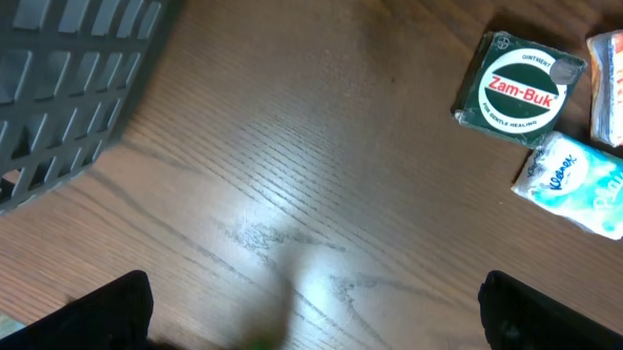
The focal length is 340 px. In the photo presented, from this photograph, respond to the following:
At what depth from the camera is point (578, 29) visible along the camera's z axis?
0.767ft

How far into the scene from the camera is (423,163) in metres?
0.27

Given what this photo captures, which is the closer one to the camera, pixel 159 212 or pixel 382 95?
pixel 382 95

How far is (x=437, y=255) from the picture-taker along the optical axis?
29.3cm

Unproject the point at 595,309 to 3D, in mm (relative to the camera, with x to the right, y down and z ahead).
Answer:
(240, 114, 286)

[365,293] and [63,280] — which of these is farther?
[63,280]

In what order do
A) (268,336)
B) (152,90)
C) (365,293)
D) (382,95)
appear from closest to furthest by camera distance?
1. (382,95)
2. (152,90)
3. (365,293)
4. (268,336)

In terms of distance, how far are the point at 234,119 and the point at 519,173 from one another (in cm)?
23.3

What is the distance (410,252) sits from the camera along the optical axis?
296mm

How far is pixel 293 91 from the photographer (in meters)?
0.27

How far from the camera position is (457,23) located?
0.24 m

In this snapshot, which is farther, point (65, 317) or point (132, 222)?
point (132, 222)

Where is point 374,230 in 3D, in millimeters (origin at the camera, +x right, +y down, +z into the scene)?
(54, 48, 295)

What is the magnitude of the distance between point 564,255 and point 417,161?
145 millimetres

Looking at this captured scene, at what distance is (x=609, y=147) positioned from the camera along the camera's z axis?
25.1cm

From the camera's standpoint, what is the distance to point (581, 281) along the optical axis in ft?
0.92

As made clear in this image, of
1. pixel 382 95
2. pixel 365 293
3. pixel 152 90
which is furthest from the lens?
pixel 365 293

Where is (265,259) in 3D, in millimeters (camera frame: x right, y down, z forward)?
(-43, 78, 317)

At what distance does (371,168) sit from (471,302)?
150 mm

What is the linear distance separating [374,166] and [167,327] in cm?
27.2

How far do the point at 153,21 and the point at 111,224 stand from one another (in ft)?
0.67

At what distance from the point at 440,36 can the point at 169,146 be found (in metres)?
0.24

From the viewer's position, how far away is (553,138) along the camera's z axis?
235mm
